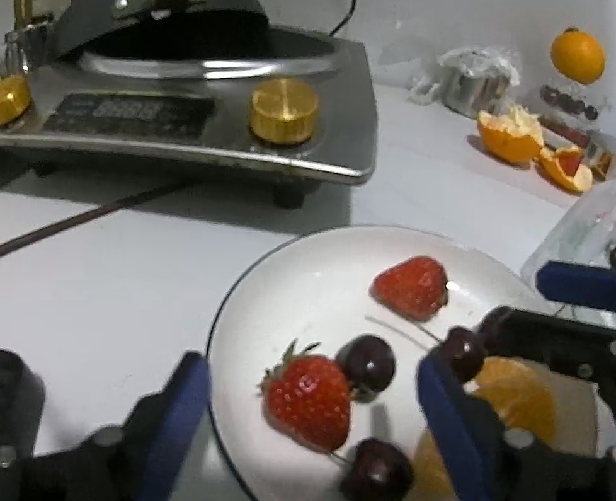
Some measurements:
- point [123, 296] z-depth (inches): 7.9
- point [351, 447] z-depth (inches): 5.7
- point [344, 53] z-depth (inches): 14.2
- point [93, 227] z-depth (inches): 9.5
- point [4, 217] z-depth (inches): 9.4
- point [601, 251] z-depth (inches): 10.8
